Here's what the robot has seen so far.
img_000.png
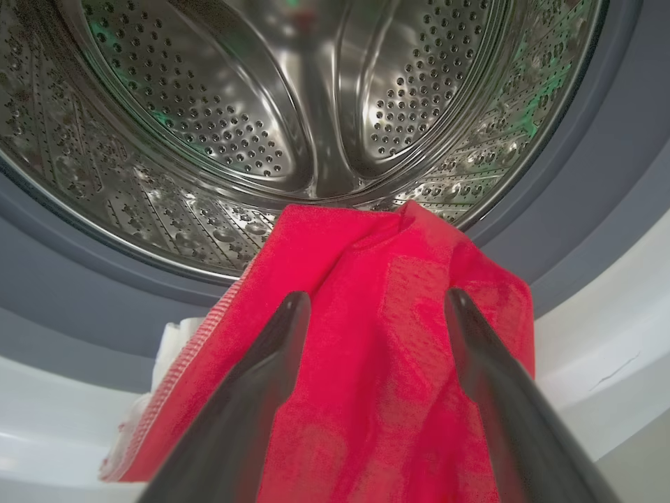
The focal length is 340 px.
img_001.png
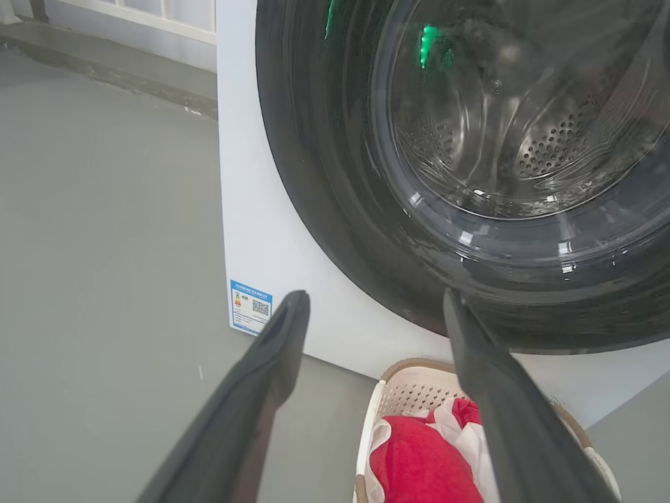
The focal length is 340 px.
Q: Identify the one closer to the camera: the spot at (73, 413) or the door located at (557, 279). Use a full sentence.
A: Of the spot at (73, 413) and the door located at (557, 279), the one in front from the camera's view is the door located at (557, 279).
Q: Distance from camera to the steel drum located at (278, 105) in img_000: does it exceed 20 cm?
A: Yes.
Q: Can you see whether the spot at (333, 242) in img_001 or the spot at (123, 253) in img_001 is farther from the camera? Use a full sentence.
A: When the spot at (333, 242) in img_001 and the spot at (123, 253) in img_001 are compared by camera distance, the farther is the spot at (123, 253) in img_001.
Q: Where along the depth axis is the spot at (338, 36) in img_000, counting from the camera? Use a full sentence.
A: The distance between the lens and the spot at (338, 36) in img_000 is 37.5 cm.
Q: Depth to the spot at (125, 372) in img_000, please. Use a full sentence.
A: The spot at (125, 372) in img_000 appears at a camera distance of 20.6 cm.
